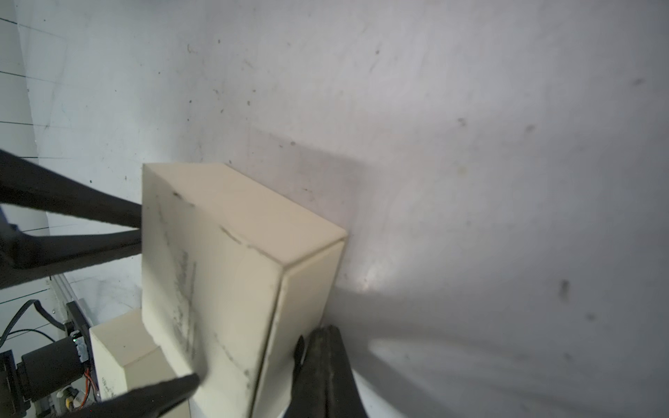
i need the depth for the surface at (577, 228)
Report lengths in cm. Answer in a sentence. Seen from the camera, the surface at (577, 228) lies at a depth of 5.4 cm.
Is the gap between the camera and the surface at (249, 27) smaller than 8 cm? no
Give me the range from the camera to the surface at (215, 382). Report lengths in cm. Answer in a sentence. The distance between the lens and the surface at (215, 382) is 8.0 cm.
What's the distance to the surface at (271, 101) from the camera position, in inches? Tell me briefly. The depth of the surface at (271, 101) is 3.8 in.
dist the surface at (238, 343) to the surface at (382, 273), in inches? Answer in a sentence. The actual distance between the surface at (238, 343) and the surface at (382, 273) is close to 2.0 in.
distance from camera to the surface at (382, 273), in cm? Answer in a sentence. Measured from the camera, the surface at (382, 273) is 8.2 cm away.
